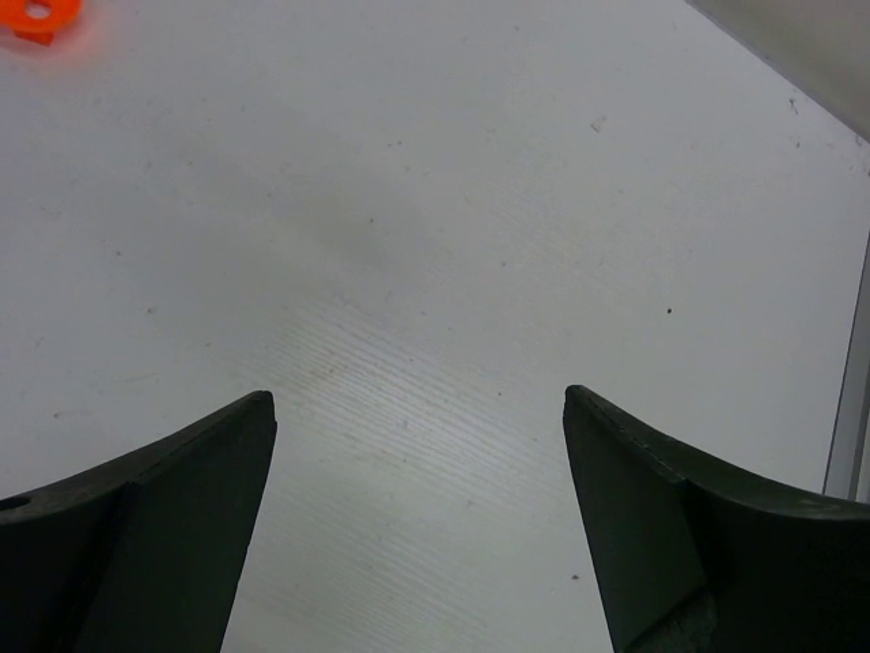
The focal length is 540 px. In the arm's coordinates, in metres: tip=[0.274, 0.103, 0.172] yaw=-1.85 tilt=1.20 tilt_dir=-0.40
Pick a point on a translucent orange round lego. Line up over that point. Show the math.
Translucent orange round lego: at (29, 26)
Spot straight below the gripper: (343, 450)
Gap right in the image ~ -0.175 m
Gap up in the image ~ 0.208 m
Image right, in the arm's axes = (cos(yaw), sin(yaw)) = (cos(-1.85), sin(-1.85)) = (-0.276, -0.961)
Image up, in the arm's axes = (-sin(yaw), cos(yaw)) = (0.961, -0.276)
Move = gap right * image right + gap up * image up = -0.175 * (-0.276, -0.961) + 0.208 * (0.961, -0.276) = (0.248, 0.111) m
Target = tip + move = (0.274, 0.103) + (0.248, 0.111) = (0.522, 0.214) m
Distance to move = sqrt(0.248**2 + 0.111**2) = 0.272 m
Lined up already (within 0.02 m)? 0.272 >= 0.02, so no
